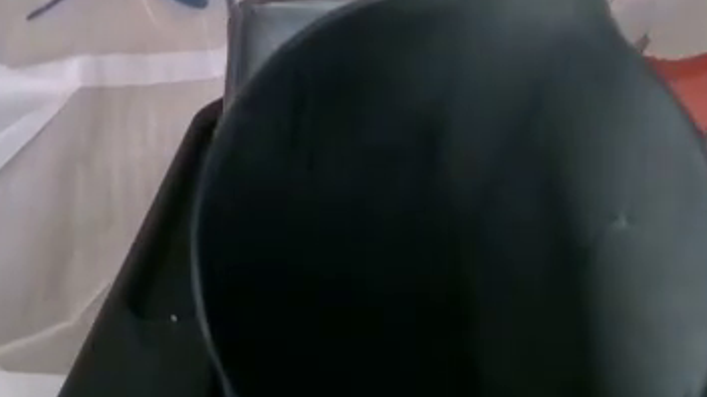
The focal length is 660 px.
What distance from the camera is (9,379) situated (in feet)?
0.510

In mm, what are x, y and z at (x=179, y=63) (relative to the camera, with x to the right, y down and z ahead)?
(-50, -39, 183)

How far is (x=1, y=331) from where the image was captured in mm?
165

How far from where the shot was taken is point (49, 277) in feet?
0.557

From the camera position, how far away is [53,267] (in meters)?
0.170

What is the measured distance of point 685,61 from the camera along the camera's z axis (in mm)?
140

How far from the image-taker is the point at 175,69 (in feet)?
0.599

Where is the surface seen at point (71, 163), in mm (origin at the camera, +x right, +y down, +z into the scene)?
(-79, -10, 175)

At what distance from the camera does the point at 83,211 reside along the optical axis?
174 millimetres

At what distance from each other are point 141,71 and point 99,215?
4.3 centimetres

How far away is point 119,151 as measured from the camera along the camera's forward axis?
177 millimetres

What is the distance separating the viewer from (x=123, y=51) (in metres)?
0.182

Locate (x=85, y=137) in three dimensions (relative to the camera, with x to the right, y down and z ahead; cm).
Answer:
(-7.5, -1.7, 17.7)
